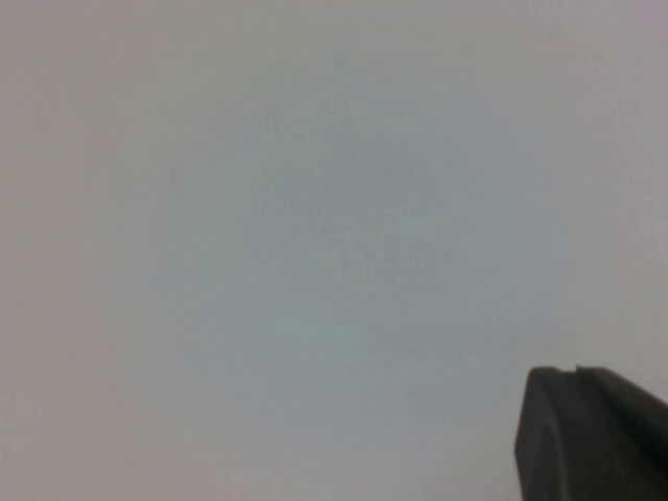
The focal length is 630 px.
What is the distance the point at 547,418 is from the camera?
9.8 cm

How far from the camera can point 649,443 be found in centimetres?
8.9

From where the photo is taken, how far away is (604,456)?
0.275 feet

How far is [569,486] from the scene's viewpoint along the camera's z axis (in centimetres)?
7.9

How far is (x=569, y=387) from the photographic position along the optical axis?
0.10 meters

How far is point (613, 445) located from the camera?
8.6 centimetres
